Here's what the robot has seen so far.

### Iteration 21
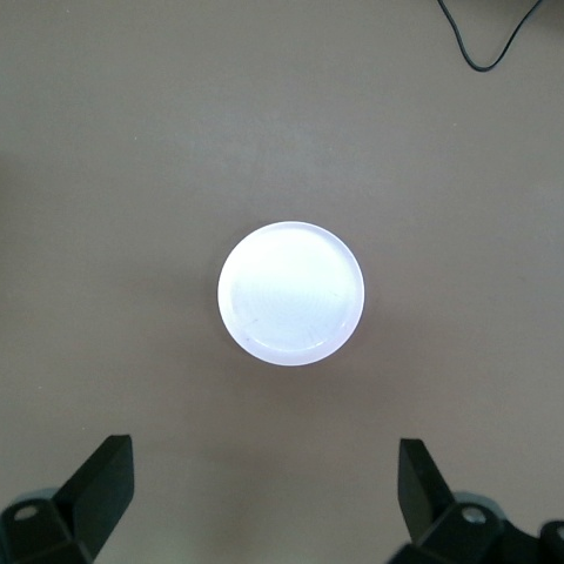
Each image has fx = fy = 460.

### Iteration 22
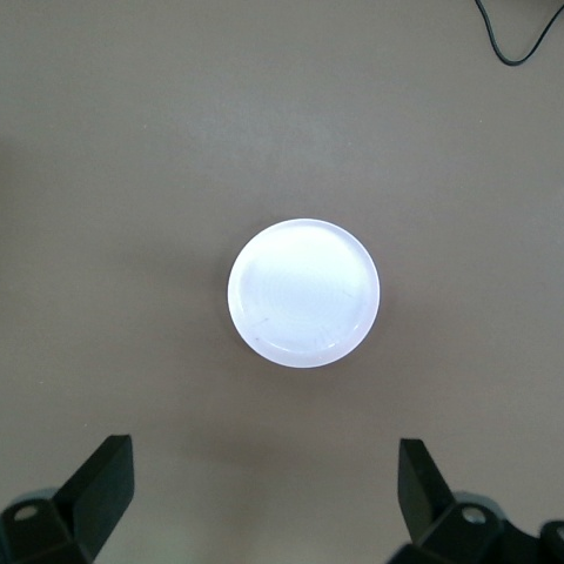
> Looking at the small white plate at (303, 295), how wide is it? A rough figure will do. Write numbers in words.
seven inches
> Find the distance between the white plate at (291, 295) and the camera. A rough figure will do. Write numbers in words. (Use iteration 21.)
twenty-three inches
